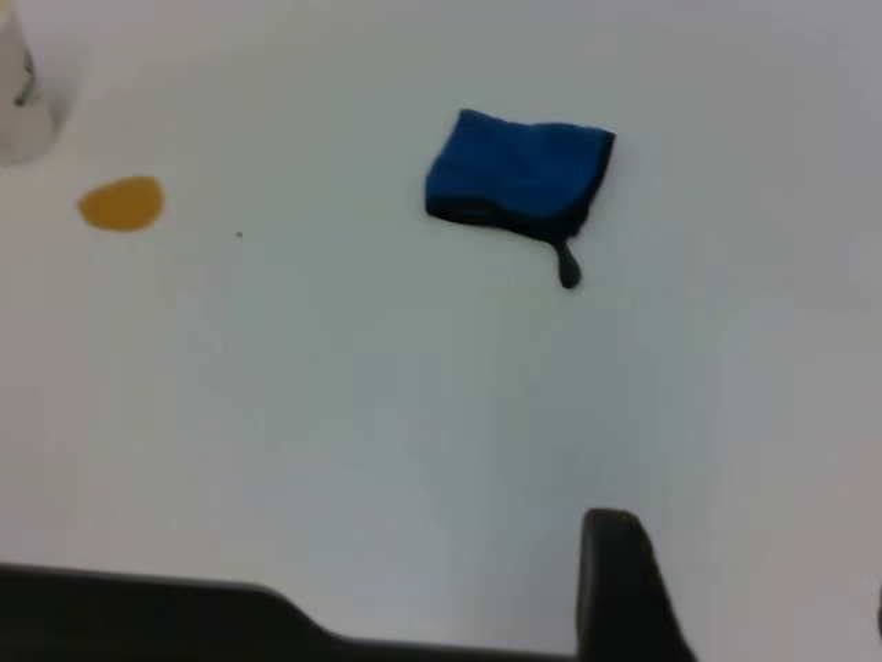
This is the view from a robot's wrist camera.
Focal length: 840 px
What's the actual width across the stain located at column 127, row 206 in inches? 2.2
